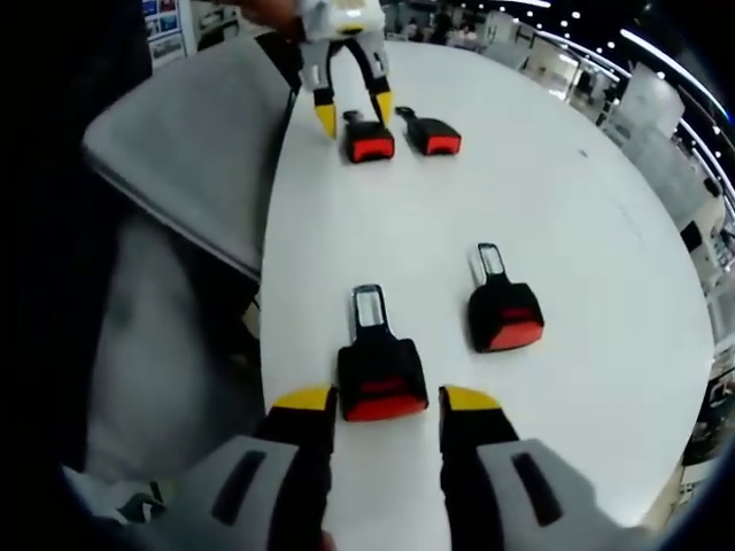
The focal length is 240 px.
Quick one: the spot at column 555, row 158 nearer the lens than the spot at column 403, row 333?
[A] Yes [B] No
[B] No
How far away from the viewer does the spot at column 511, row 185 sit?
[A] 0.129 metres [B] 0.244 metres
[B] 0.244 metres
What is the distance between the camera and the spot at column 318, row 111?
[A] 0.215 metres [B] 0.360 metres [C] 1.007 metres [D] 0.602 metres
[A] 0.215 metres
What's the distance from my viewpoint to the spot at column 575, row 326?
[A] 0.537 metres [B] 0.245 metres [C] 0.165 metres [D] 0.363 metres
[C] 0.165 metres
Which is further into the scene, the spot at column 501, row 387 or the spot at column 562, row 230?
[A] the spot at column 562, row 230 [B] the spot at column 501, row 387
[A] the spot at column 562, row 230
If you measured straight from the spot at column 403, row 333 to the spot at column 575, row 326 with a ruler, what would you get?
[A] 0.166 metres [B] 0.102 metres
[A] 0.166 metres
